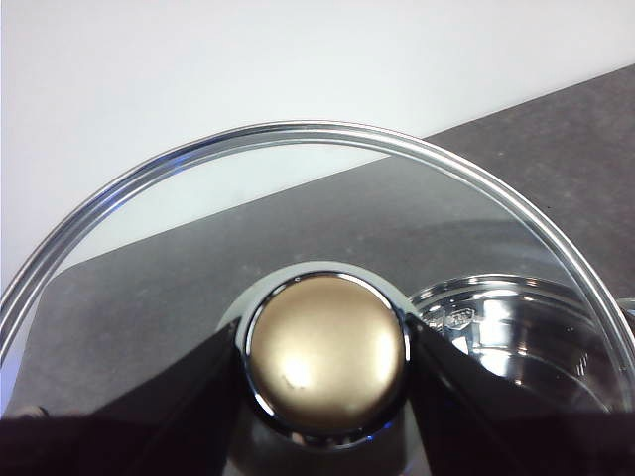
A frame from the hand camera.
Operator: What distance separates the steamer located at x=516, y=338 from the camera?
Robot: 16in
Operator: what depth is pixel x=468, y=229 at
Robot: 26in
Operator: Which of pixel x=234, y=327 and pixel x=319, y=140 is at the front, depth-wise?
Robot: pixel x=234, y=327
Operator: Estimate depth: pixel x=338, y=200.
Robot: 31in
